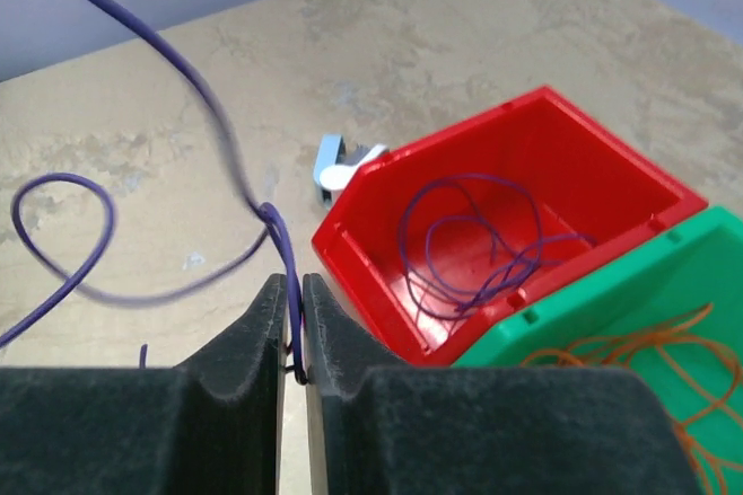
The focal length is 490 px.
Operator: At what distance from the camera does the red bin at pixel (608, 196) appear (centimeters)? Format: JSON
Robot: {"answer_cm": 29.7}
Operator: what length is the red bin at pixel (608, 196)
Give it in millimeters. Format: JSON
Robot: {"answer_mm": 182}
